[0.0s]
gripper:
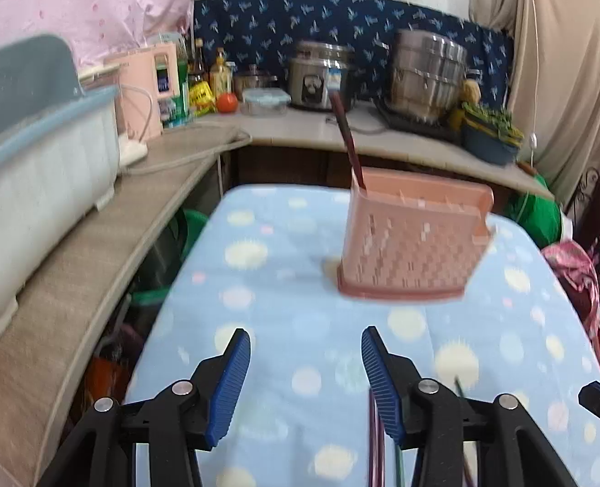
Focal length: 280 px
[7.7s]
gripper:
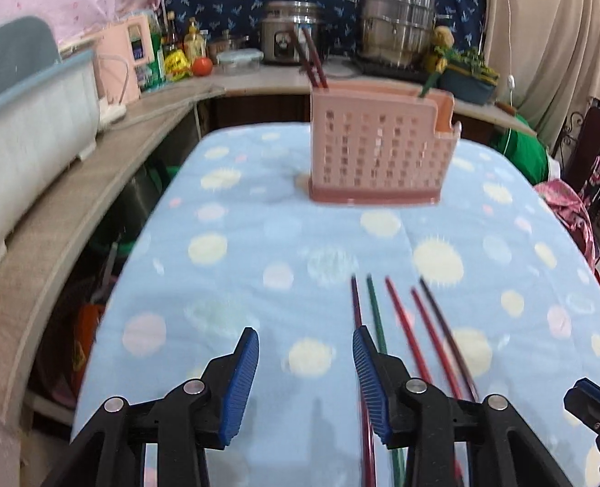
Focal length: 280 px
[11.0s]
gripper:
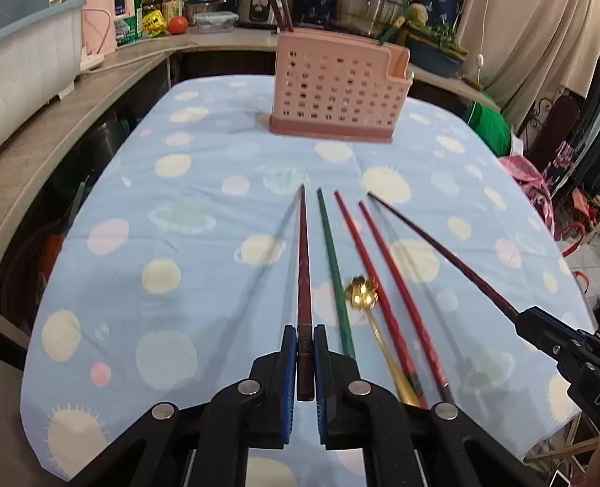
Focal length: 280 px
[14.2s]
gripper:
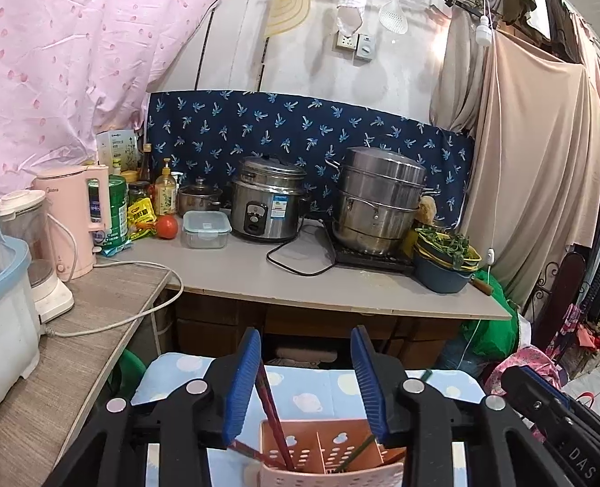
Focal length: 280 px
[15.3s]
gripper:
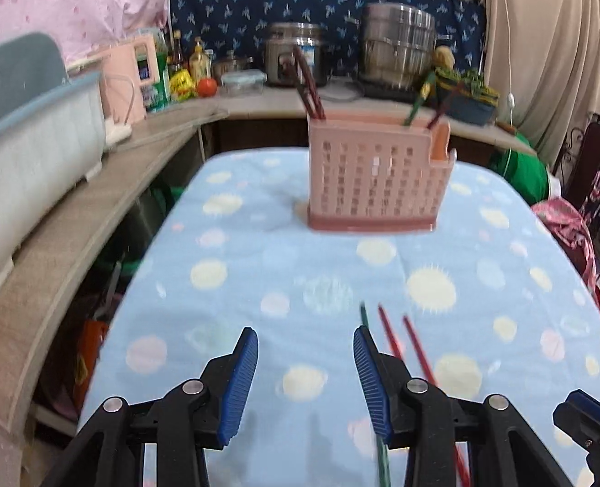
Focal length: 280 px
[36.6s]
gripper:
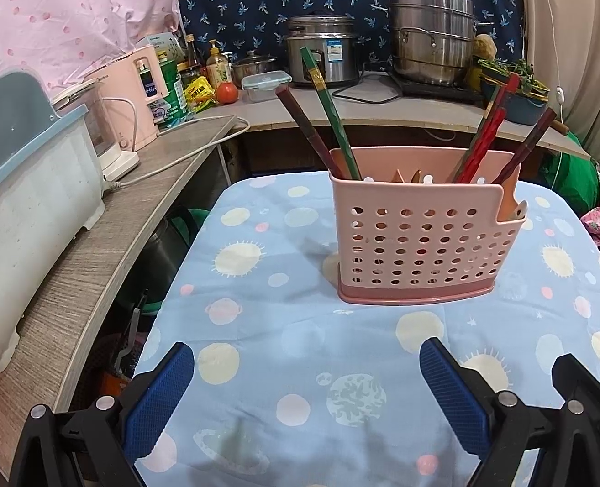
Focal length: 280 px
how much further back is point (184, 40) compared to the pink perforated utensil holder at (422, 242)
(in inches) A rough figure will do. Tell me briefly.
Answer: 29 inches more distance.
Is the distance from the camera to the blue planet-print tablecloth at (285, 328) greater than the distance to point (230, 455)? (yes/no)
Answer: Yes
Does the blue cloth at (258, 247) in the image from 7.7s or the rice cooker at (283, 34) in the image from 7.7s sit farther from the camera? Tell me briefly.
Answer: It would be the rice cooker.
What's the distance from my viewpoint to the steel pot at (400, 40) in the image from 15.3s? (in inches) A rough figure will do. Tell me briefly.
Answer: Roughly 28 inches from the viewpoint.
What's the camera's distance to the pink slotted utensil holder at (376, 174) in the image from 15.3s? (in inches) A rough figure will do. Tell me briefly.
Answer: 12 inches.
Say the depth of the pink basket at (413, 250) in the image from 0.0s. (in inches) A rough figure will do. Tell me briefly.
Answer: Depth: 12 inches.
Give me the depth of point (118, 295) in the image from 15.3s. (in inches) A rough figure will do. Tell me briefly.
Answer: I'd say 20 inches.
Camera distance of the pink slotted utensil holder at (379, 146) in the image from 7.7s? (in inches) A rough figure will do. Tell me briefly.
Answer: The depth is 12 inches.
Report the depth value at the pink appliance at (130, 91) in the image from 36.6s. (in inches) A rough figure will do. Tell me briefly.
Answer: I'd estimate 19 inches.
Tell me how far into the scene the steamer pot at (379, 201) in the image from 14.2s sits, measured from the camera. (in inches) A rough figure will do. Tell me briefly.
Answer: I'd estimate 32 inches.
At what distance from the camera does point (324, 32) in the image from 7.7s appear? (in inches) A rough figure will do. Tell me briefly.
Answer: It's roughly 33 inches from the lens.
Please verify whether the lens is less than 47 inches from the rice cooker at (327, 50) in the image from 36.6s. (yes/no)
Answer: Yes
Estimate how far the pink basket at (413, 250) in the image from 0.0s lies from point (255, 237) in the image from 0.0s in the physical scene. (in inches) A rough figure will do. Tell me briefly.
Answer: It's about 9 inches.
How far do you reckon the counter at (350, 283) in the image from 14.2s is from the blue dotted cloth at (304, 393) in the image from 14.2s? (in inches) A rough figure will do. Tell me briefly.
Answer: Around 16 inches.
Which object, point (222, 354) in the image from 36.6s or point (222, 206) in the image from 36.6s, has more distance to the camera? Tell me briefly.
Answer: It's point (222, 206) in the image from 36.6s.
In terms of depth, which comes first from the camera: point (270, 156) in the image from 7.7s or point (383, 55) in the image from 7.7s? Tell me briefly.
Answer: Point (270, 156) in the image from 7.7s sits closer.
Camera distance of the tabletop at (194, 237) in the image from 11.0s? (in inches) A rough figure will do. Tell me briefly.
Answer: I'd say 10 inches.
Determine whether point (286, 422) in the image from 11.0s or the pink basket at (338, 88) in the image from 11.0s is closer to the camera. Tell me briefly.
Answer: That's point (286, 422) in the image from 11.0s.
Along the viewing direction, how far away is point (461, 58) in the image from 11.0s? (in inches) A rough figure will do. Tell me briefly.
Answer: Depth: 28 inches.
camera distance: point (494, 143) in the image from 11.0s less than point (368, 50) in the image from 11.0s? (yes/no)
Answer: No
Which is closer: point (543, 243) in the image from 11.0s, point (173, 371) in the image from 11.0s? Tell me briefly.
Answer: Point (173, 371) in the image from 11.0s is closest.
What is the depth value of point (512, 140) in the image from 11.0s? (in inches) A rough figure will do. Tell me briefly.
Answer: The camera is 38 inches from point (512, 140) in the image from 11.0s.
